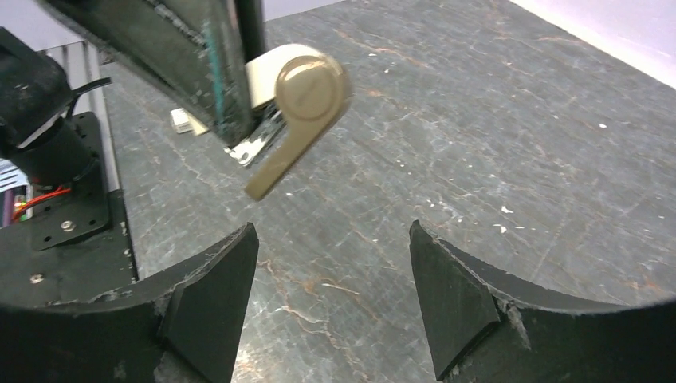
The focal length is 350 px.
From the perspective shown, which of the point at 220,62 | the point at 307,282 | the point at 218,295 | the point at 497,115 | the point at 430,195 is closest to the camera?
the point at 218,295

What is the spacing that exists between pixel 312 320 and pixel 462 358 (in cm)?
21.9

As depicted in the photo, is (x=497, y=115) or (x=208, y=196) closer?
(x=208, y=196)

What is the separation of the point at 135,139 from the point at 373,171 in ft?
0.98

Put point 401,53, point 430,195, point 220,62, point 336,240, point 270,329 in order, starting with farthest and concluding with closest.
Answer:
1. point 401,53
2. point 430,195
3. point 336,240
4. point 270,329
5. point 220,62

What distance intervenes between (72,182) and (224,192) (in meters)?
0.16

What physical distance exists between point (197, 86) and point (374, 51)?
0.46 m

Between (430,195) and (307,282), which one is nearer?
(307,282)

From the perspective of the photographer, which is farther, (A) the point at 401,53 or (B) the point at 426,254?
(A) the point at 401,53

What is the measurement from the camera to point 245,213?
35.6cm

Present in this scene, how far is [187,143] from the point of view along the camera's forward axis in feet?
1.38

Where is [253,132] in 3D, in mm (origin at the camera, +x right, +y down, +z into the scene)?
(-32, -23, 132)

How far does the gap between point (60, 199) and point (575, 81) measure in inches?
25.99

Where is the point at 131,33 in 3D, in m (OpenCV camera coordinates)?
(-0.071, -0.055, 0.119)

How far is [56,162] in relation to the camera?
0.34 metres

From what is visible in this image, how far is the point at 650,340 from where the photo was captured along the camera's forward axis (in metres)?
0.04

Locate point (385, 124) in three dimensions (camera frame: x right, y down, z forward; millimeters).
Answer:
(62, -87, 436)

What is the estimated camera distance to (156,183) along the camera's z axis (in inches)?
15.05

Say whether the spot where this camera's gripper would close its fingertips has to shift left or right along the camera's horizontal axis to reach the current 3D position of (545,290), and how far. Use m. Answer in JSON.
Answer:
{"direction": "right", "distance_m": 0.050}

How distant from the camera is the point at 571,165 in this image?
0.39 meters

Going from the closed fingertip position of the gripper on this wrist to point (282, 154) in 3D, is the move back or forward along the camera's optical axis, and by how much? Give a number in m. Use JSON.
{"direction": "back", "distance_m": 0.019}

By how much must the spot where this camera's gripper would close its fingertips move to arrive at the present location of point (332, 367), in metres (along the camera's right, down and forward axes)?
(-0.001, 0.120, 0.118)

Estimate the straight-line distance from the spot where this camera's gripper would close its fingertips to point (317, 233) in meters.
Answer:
0.19

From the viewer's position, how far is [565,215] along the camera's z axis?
34.9 centimetres

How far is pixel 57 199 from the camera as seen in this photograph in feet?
1.18

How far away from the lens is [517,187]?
1.217 feet

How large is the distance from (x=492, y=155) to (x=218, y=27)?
14.20 inches
